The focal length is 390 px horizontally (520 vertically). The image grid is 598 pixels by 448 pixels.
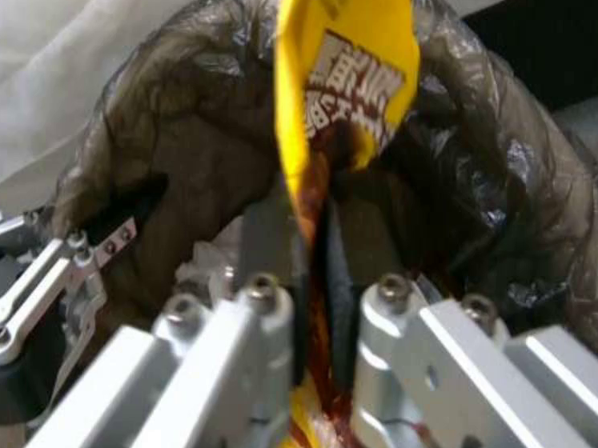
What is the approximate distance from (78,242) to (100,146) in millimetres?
37

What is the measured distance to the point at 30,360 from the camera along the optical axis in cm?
14.8

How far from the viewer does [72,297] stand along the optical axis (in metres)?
0.174

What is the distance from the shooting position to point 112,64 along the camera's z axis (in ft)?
0.610

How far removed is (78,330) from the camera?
0.178 meters

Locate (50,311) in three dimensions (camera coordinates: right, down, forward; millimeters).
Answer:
(-107, 28, 162)

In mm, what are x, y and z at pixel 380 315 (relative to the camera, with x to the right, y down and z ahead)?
(19, 16, 92)

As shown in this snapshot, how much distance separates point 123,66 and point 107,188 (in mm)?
50

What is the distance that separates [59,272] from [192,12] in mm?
105

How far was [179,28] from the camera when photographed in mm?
174

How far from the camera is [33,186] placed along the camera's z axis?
0.795 feet

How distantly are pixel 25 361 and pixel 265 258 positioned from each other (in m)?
0.110

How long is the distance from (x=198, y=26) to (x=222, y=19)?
0.012 meters

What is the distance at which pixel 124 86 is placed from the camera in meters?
0.178

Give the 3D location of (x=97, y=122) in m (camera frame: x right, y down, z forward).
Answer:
(-0.099, -0.037, 0.184)

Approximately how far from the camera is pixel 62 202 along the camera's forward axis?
0.189 meters

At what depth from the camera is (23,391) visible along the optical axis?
146mm
